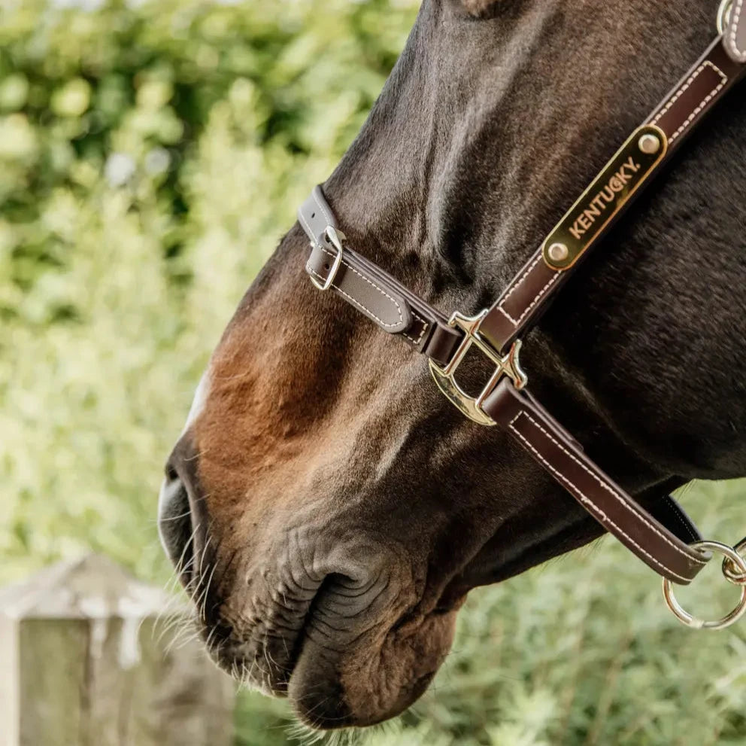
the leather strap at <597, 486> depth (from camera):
986 mm.
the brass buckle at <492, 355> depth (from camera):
984 mm.
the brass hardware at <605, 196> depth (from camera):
924 mm.
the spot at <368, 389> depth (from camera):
1071 mm.
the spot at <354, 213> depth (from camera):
1064 mm.
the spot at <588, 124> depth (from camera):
930 mm.
